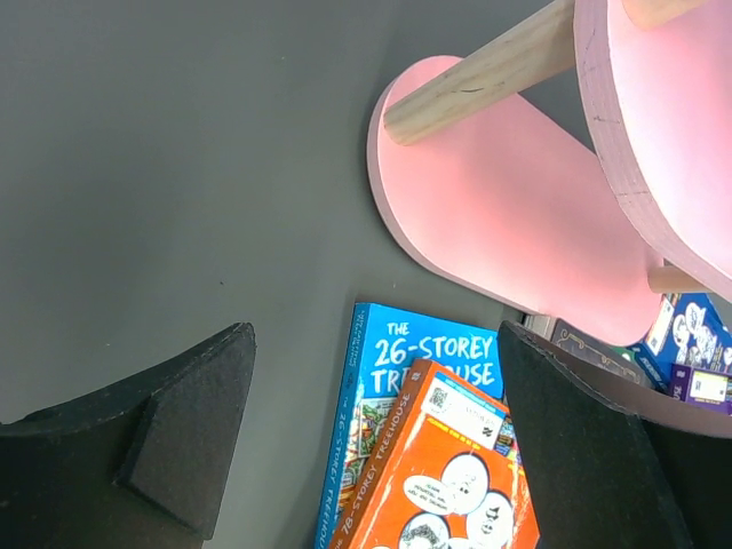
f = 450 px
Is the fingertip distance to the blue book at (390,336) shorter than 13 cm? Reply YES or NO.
NO.

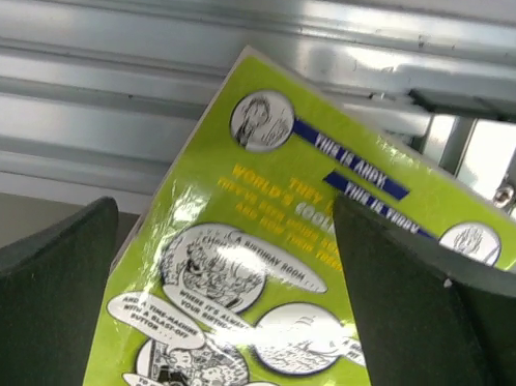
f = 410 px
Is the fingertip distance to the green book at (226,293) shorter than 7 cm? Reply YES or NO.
YES.

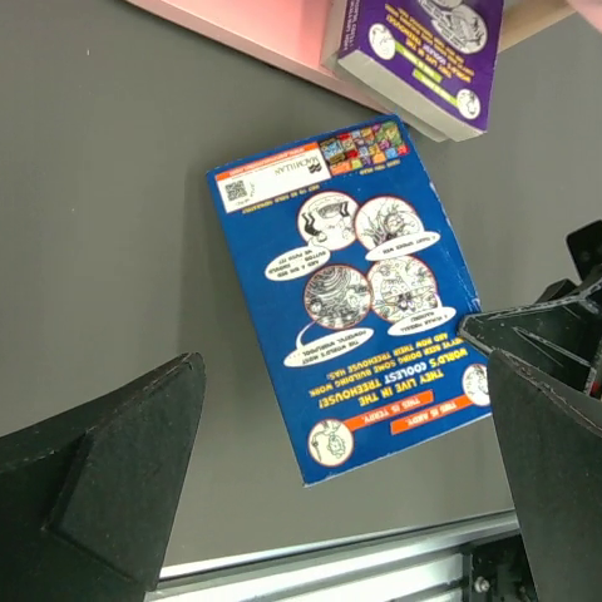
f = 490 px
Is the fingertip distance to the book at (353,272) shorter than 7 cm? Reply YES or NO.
NO.

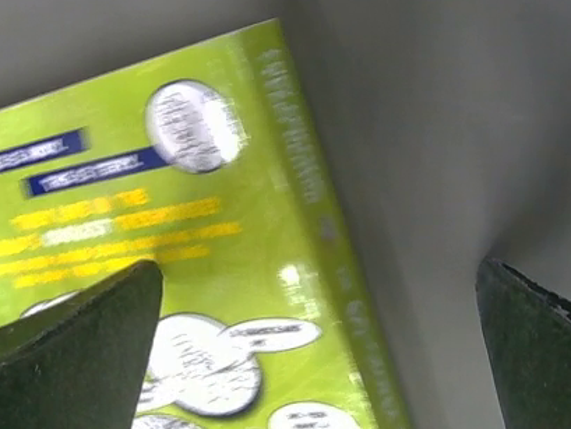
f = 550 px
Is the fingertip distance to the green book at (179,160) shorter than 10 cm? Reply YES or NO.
YES.

